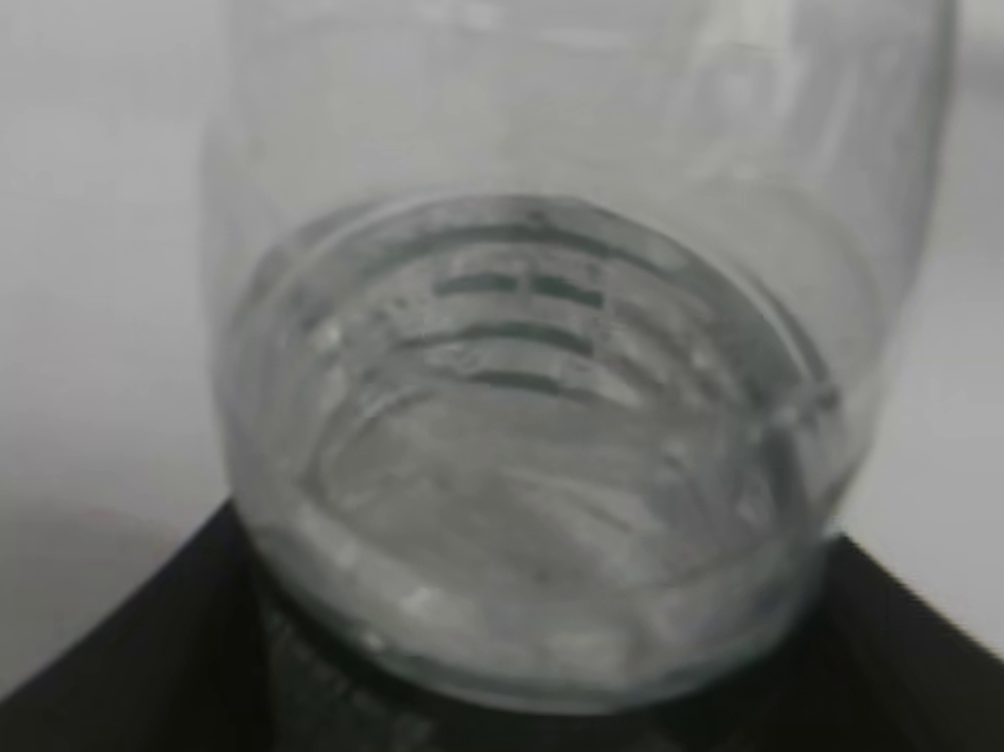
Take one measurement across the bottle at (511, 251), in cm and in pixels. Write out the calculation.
True span: about 18.1 cm
Edge pixels: (205, 251), (921, 251)
Span in pixels = 921 - 205 = 716 px
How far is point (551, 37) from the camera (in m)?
0.357
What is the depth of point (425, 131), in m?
0.305
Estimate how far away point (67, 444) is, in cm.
20.3
